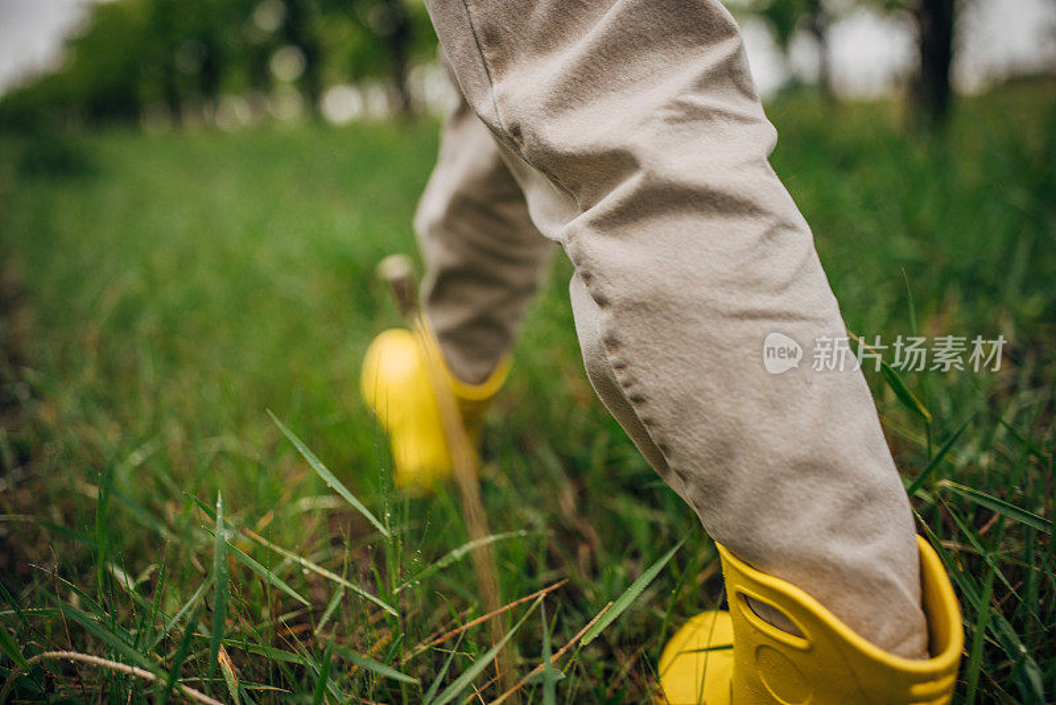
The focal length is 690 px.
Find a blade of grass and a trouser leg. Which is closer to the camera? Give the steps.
Blade of grass: pixel (218, 589), depth ≈ 33.6 cm
Trouser leg: pixel (475, 248), depth ≈ 53.2 cm
Comparison: 33.6 < 53.2
Closer to the camera: blade of grass
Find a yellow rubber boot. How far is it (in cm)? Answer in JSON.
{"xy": [419, 404], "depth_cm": 61.8}
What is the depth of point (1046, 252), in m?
0.700
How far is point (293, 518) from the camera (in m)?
0.496
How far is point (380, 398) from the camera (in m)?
0.627
